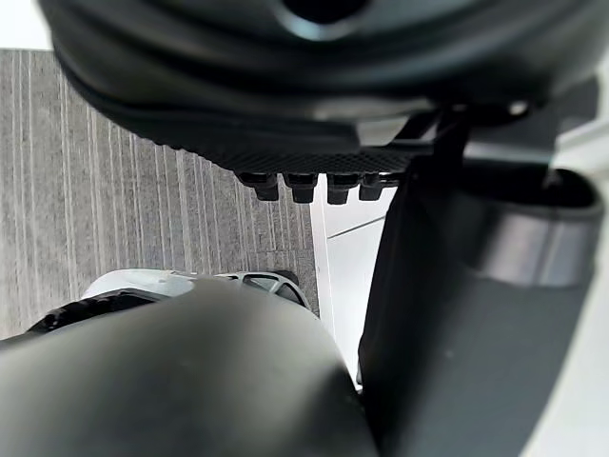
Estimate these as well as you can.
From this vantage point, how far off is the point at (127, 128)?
2.3 inches

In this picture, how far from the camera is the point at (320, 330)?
3.4 inches

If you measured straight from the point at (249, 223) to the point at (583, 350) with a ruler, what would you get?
21.5 inches

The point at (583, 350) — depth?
6.1 inches

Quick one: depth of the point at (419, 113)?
1.9 inches

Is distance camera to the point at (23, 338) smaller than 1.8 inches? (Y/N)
N

